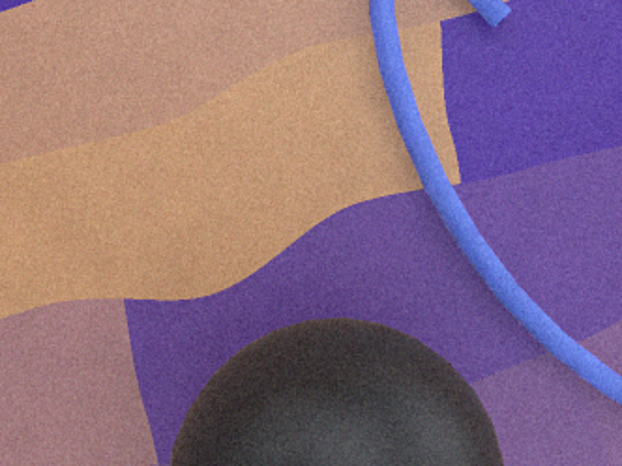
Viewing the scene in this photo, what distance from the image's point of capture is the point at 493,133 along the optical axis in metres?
0.208

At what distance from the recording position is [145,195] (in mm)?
207

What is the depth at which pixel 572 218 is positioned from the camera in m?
0.208

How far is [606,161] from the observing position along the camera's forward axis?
208mm

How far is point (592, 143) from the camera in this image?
8.19 inches

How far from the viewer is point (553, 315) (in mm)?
208

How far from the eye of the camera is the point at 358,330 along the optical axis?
0.164 meters

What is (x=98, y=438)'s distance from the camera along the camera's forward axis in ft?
0.679

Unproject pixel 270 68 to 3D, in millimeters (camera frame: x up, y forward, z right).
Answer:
(42, 207, -10)
